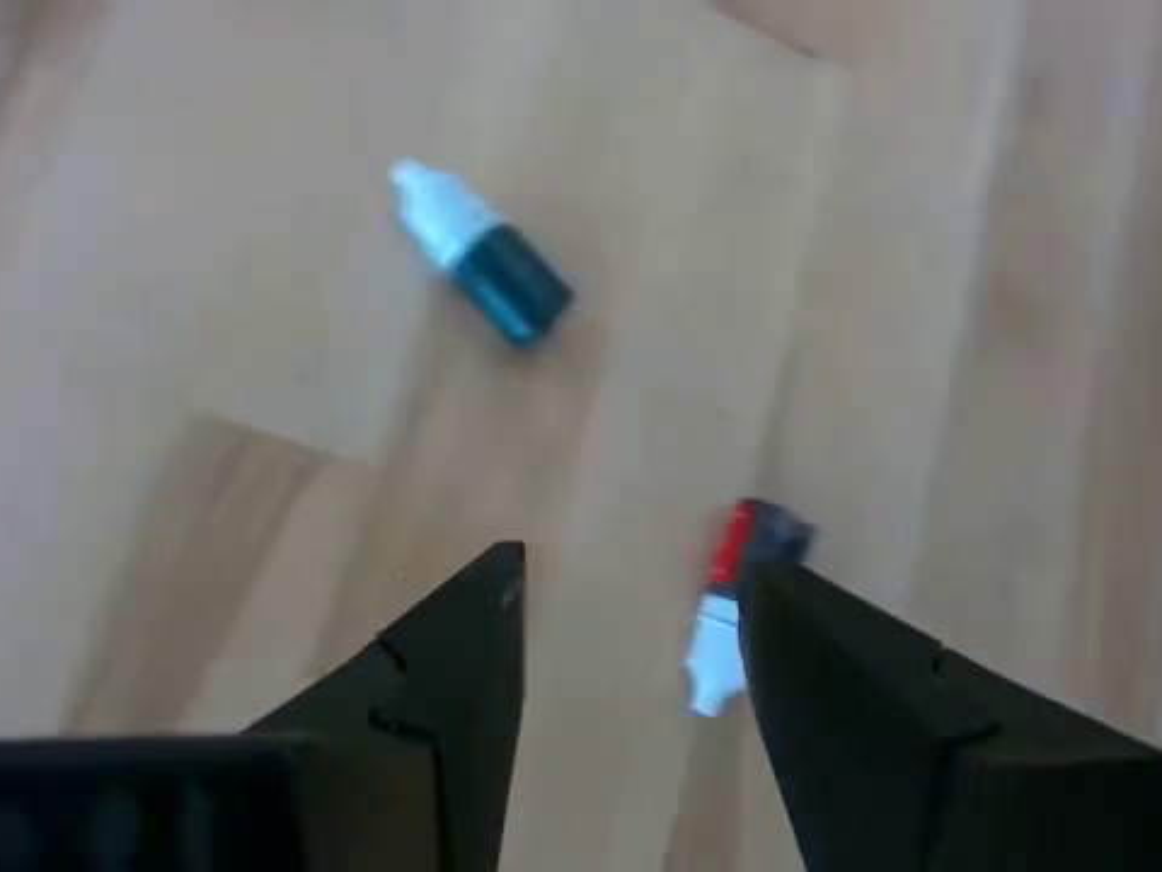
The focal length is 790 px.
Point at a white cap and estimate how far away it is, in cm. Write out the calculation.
Position in the image: (446, 216)
Edges: (408, 231), (459, 182)
Span in the image = sqrt((459 - 408)^2 + (231 - 182)^2) = 71 px
Actual span ≈ 1.6 cm
Depth = focal length * actual span / span in the image = 790 * 1.6 / 71 = 17.8 cm
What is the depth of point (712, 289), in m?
0.196
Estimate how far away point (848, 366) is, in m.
0.201
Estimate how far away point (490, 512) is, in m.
0.179
